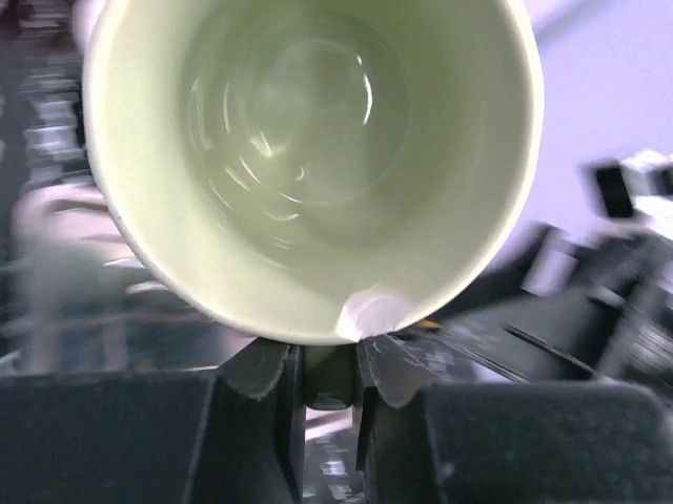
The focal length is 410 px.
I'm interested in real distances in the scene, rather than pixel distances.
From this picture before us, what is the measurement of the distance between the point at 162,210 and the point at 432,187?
74 millimetres

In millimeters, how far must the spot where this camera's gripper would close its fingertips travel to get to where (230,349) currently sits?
303

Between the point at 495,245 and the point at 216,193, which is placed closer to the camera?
the point at 495,245

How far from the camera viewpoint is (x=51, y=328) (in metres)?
0.313

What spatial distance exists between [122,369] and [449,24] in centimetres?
35.0

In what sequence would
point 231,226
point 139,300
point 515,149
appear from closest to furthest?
point 515,149
point 231,226
point 139,300

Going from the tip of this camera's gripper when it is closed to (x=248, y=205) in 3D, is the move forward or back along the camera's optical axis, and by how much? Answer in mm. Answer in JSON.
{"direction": "back", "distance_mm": 21}

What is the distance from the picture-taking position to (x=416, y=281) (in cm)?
10.6

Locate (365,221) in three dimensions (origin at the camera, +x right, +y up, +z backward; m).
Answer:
(0.009, 0.011, -0.132)

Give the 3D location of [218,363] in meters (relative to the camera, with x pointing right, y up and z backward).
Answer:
(-0.118, -0.107, -0.405)

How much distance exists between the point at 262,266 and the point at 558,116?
870 mm

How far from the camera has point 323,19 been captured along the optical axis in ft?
0.417

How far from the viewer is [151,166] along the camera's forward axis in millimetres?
96

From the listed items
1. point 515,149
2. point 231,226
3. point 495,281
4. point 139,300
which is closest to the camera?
point 515,149

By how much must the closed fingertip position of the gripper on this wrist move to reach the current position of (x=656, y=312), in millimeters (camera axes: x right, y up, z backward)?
(166, -10, -59)

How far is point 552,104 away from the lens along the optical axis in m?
0.808

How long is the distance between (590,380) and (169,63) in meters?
0.227

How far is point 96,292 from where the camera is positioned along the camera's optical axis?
1.139 ft

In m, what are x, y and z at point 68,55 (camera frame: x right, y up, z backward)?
(-0.276, 0.207, -0.416)

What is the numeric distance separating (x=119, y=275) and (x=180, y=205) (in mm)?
310

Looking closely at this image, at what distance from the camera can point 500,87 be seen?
0.322 feet

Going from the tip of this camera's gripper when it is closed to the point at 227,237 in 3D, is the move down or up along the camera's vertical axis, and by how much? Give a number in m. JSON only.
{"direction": "up", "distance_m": 0.024}

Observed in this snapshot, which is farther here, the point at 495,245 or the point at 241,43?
the point at 241,43

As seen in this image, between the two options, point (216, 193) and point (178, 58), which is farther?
point (216, 193)

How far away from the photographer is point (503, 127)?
9.9cm

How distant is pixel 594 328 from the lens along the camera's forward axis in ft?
0.683

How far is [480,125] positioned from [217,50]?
7.5 centimetres
